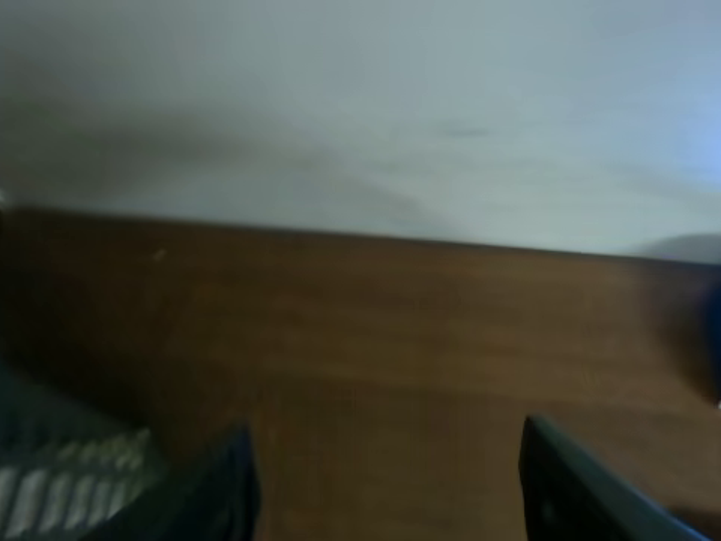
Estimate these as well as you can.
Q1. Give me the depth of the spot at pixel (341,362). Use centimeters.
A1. Approximately 47.5 cm.

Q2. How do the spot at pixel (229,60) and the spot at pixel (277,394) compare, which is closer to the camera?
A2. The spot at pixel (229,60) is closest.

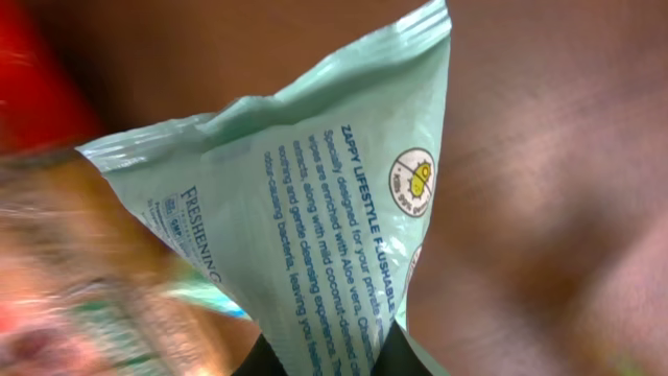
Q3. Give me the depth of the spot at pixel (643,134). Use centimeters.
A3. Approximately 19.6 cm.

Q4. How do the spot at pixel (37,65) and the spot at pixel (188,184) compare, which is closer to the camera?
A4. The spot at pixel (188,184) is closest.

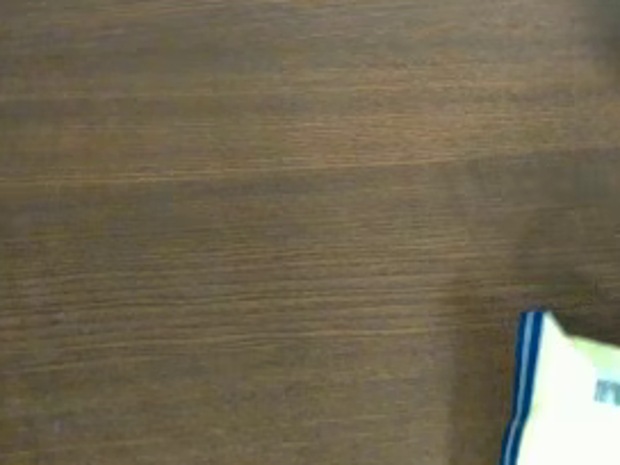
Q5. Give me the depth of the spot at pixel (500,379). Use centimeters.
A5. Approximately 41.2 cm.

